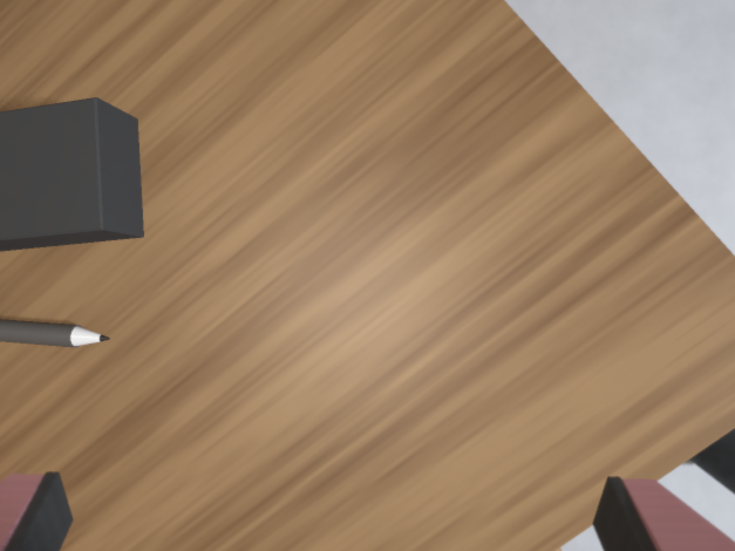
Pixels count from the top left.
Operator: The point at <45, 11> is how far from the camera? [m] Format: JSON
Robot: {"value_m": 0.268}
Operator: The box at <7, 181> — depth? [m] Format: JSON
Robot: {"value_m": 0.234}
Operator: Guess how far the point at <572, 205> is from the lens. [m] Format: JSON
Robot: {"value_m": 0.228}
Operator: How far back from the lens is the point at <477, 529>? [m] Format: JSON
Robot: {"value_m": 0.229}
